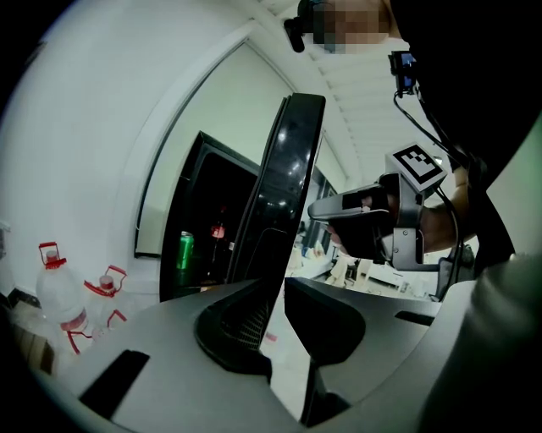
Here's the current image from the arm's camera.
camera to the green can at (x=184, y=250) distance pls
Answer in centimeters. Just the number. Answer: 37
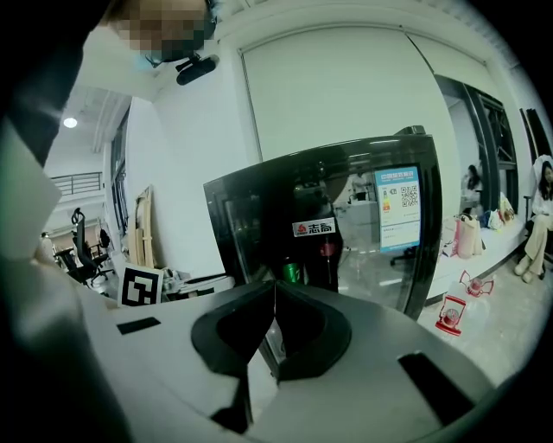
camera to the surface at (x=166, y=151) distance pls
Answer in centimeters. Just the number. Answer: 99
